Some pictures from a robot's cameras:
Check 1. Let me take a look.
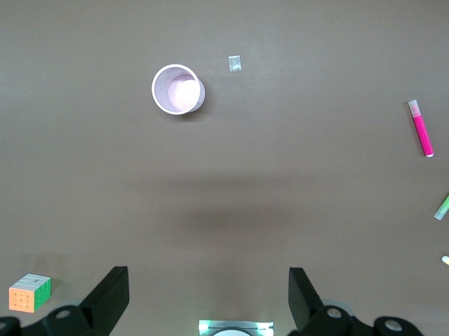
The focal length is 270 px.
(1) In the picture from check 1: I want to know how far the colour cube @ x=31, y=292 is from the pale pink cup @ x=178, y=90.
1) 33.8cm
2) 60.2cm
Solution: 2) 60.2cm
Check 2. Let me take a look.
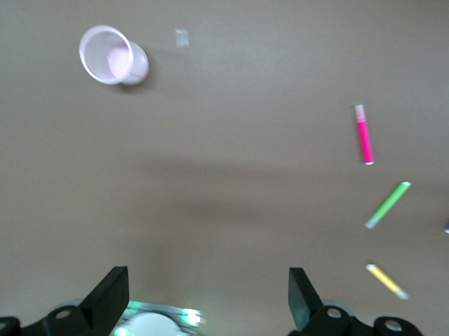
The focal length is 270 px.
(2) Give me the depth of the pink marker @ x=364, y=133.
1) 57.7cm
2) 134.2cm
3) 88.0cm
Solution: 1) 57.7cm
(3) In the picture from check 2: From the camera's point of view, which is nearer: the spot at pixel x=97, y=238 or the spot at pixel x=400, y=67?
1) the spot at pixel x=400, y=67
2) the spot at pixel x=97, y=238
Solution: 1) the spot at pixel x=400, y=67
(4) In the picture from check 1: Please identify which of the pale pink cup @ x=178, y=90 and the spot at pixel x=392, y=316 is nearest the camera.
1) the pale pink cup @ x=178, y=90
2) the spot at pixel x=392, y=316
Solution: 1) the pale pink cup @ x=178, y=90
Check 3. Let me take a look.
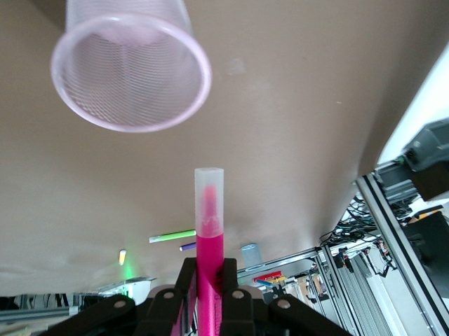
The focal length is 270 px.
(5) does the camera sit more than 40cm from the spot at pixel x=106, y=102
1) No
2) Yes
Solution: 1) No
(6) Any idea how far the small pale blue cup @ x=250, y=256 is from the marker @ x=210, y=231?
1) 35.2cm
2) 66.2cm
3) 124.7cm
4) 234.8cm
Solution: 3) 124.7cm
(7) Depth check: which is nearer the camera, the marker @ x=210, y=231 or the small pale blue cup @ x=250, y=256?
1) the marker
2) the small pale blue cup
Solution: 1) the marker
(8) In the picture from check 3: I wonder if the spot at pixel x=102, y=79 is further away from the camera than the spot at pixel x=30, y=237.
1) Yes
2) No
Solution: 2) No
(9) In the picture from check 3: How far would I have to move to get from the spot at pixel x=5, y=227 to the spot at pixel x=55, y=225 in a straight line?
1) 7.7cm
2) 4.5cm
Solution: 1) 7.7cm
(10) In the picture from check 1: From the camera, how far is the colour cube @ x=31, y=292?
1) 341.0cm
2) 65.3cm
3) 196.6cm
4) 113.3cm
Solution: 2) 65.3cm
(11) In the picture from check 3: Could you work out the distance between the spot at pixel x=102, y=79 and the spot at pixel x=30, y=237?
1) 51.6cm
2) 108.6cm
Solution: 1) 51.6cm
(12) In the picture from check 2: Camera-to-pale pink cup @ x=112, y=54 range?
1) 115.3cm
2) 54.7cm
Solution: 2) 54.7cm
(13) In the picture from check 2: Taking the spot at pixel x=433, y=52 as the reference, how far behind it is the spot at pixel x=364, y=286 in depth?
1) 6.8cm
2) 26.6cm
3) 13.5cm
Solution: 3) 13.5cm
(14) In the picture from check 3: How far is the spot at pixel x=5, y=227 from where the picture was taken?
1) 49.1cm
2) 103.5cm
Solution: 1) 49.1cm
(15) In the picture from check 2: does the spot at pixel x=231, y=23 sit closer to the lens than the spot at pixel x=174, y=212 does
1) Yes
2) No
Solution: 1) Yes
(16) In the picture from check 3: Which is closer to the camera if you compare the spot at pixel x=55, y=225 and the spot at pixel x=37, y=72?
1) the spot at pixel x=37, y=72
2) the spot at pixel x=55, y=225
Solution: 1) the spot at pixel x=37, y=72
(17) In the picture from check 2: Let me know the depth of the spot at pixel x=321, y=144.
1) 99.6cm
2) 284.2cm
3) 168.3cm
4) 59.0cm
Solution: 4) 59.0cm
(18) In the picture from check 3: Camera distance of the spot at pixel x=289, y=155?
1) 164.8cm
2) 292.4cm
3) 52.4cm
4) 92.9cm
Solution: 3) 52.4cm
